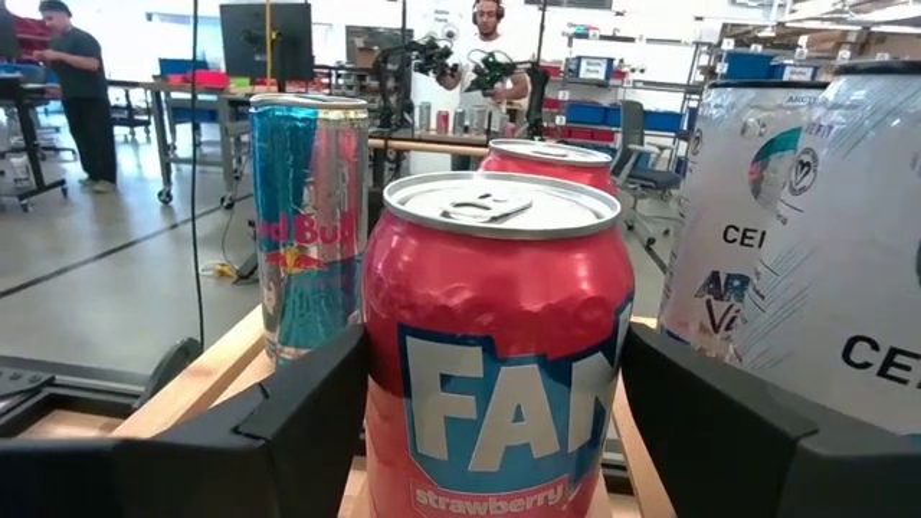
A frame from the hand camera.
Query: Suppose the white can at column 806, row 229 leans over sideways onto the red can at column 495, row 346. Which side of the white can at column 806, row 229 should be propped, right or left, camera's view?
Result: Left
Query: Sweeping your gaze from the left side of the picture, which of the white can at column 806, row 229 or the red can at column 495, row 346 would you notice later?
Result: The white can
